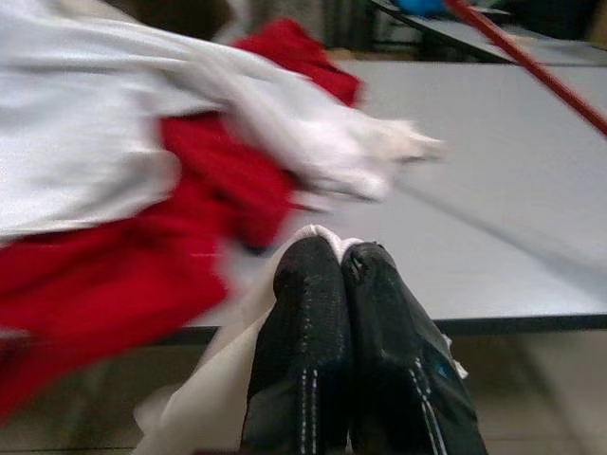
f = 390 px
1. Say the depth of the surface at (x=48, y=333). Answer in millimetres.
203 millimetres
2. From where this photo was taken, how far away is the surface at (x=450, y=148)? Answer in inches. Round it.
17 inches
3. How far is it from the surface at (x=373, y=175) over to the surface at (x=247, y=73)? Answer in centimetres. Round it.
14 centimetres
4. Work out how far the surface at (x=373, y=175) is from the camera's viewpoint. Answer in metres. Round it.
0.35 metres
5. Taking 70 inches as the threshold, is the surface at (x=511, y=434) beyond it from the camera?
No
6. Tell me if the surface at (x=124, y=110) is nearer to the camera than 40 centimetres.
Yes
